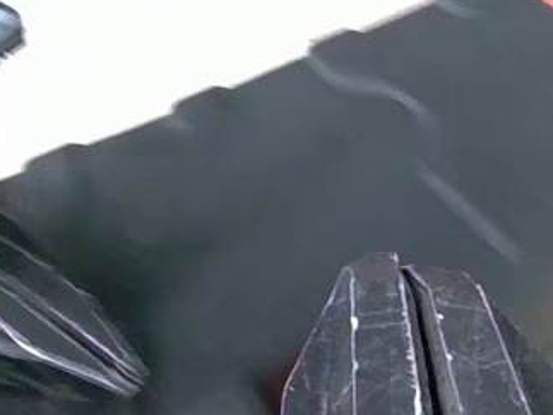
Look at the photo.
How far is pixel [307, 391] from where the picture was taken?

7 centimetres

What distance separates pixel [136, 158] from the camera?

18 centimetres

Which is farther away in this picture, pixel [391, 33] or pixel [399, 203]?

Pixel [391, 33]

